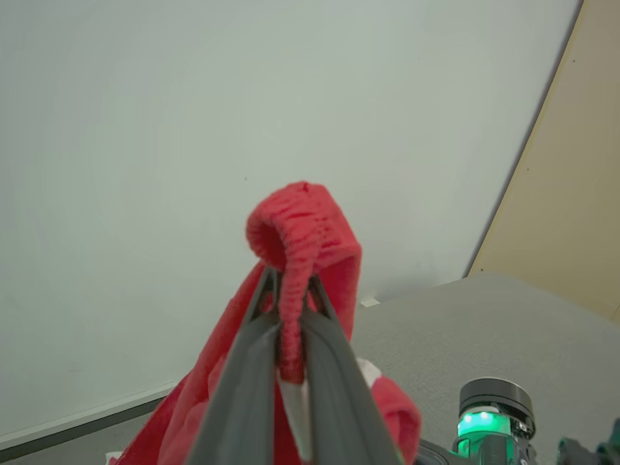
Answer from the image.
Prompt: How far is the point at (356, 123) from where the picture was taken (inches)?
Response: 32.0 in, roughly.

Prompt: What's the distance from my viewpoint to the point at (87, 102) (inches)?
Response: Somewhere near 17.5 in.

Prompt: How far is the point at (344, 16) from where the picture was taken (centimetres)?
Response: Maybe 67.7 cm.

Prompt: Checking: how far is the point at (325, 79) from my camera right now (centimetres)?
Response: The camera is 70.8 cm from the point at (325, 79).

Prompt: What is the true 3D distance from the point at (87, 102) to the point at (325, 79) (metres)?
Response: I'd say 0.473 m.

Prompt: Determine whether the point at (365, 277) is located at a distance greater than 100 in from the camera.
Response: No

